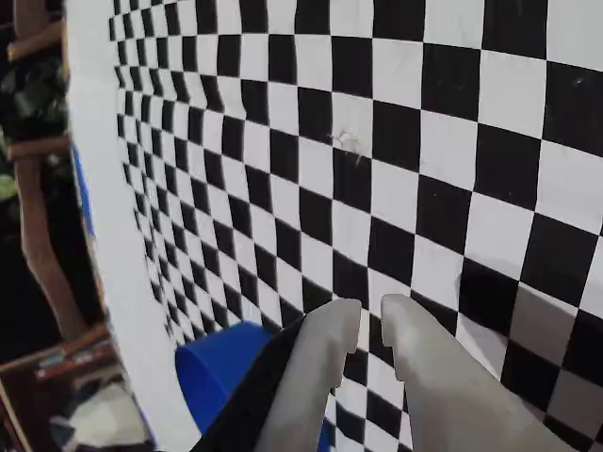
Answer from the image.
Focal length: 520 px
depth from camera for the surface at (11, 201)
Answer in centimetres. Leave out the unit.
87.9
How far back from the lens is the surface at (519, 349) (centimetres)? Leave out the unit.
14.2
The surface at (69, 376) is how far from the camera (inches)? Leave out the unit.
47.9
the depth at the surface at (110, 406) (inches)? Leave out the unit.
48.4
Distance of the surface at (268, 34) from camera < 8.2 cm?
no
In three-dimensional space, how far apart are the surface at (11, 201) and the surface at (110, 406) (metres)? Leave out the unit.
0.661
